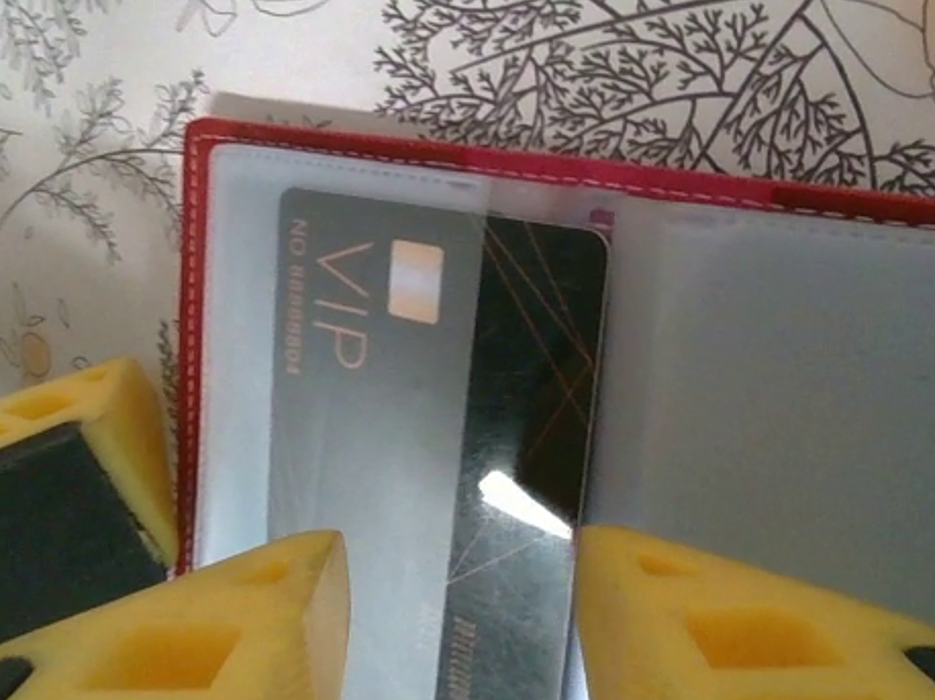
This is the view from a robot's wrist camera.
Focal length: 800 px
Can you tell me whether moving the gripper 1 centimetre forward would leave its fingertips short of the credit card seen at [429, 384]?

yes

The credit card seen at [429, 384]: which way does the card holder seen at [856, 384] have to move to get there, right or left?

left

